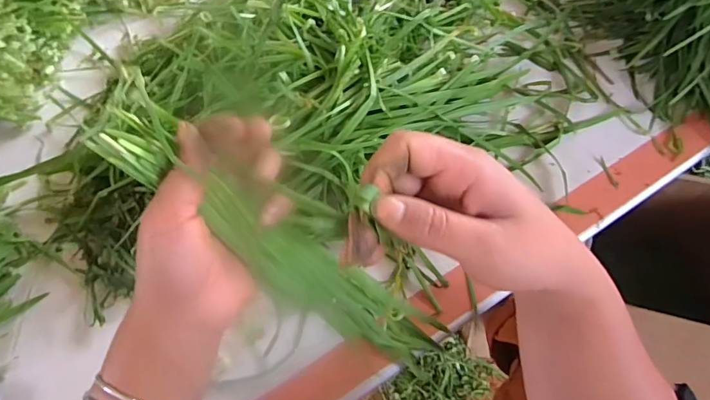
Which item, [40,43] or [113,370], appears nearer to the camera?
[113,370]

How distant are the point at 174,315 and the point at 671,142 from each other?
44.2 centimetres

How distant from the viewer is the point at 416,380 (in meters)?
0.984

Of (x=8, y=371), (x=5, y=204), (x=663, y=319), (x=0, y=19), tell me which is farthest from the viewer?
(x=663, y=319)

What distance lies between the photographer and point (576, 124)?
435 millimetres

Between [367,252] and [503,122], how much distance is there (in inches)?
10.59

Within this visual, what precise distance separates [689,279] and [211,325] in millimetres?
1003

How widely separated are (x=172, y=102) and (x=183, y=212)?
8.77 inches

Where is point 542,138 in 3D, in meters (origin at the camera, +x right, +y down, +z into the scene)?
(0.172, -0.056, 0.426)

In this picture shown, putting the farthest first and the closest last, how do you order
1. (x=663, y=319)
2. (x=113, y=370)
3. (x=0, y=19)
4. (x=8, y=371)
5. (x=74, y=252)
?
(x=663, y=319) → (x=0, y=19) → (x=74, y=252) → (x=8, y=371) → (x=113, y=370)

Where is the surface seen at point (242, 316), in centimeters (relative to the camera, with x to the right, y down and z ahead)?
(-8.9, 9.2, 36.6)

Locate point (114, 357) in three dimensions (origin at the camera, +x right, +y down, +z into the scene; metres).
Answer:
(-0.132, 0.086, 0.254)

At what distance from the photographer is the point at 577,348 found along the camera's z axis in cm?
25.7

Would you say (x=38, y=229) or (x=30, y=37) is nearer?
(x=38, y=229)

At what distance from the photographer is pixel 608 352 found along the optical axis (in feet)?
0.850

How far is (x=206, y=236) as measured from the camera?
0.260 m

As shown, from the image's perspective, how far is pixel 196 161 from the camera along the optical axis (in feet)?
0.806

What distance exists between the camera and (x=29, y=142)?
18.86 inches

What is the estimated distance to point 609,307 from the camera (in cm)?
25.5

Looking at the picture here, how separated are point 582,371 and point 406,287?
0.145 metres

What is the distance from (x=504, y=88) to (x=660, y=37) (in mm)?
154

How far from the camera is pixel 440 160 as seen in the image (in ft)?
0.732

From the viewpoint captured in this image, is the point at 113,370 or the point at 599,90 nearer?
the point at 113,370
